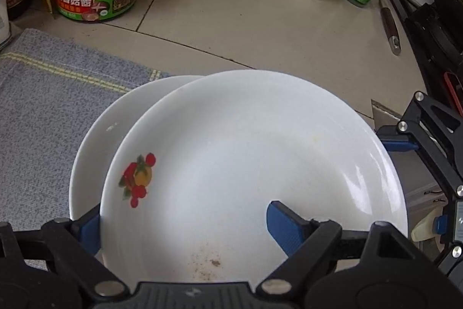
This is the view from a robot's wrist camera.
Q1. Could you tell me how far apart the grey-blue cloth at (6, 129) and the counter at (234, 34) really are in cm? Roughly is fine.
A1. 25

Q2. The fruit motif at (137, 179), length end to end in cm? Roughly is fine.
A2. 2

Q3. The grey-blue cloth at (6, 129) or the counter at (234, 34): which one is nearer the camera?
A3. grey-blue cloth

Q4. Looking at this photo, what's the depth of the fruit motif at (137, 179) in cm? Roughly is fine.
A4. 14

